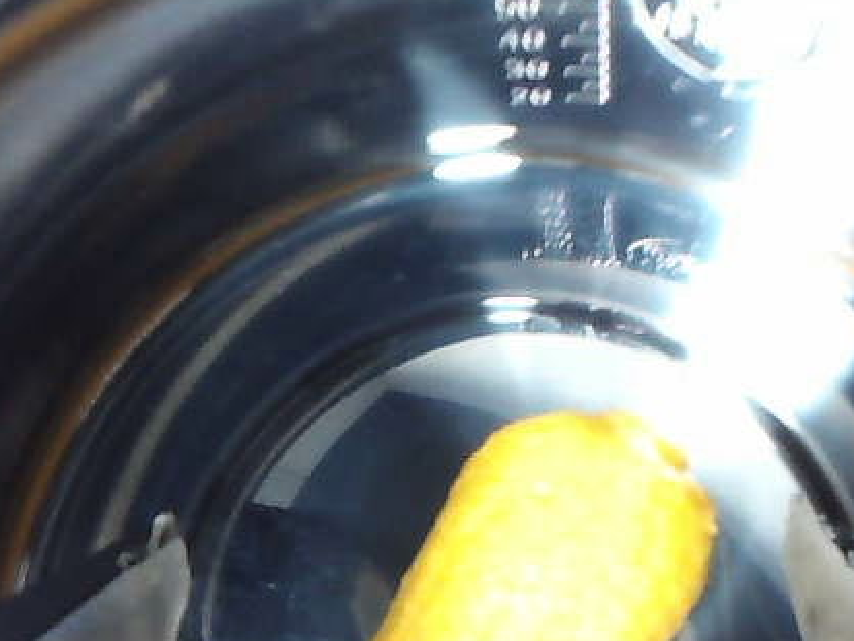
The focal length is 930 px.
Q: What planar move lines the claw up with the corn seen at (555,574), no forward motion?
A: Right: 9 mm, down: 2 mm.
